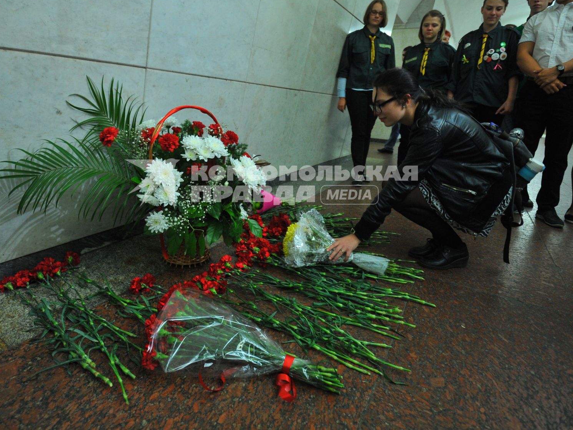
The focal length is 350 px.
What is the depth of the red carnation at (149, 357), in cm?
101.7
